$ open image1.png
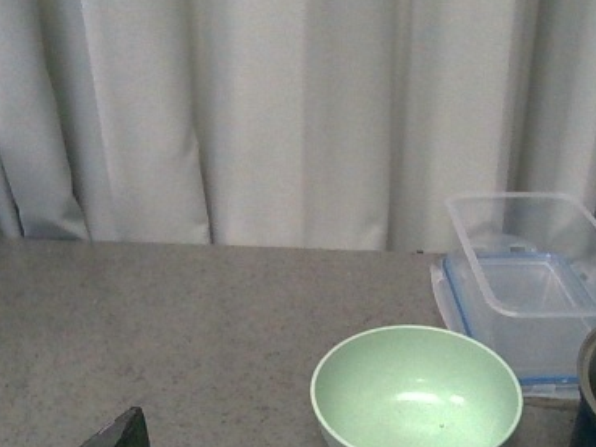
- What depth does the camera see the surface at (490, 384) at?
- 430 mm
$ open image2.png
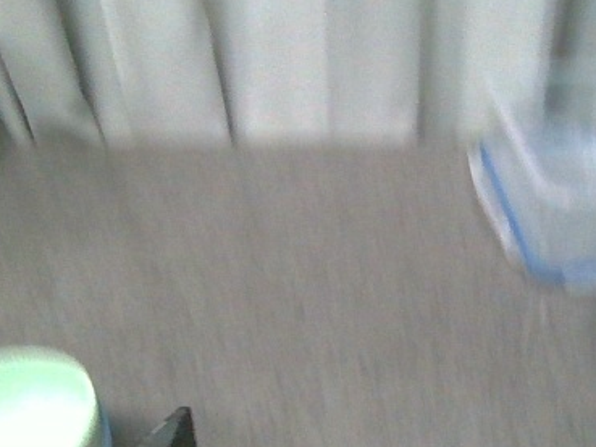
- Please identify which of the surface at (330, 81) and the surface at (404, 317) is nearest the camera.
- the surface at (404, 317)
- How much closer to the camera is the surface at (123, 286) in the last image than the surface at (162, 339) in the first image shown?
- 106 mm
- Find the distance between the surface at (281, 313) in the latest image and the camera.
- 416 mm
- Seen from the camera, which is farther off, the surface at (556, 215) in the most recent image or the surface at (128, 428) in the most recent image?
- the surface at (556, 215) in the most recent image
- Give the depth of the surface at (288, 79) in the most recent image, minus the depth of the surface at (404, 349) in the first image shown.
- 151 mm
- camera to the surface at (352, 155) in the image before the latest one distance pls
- 653 mm
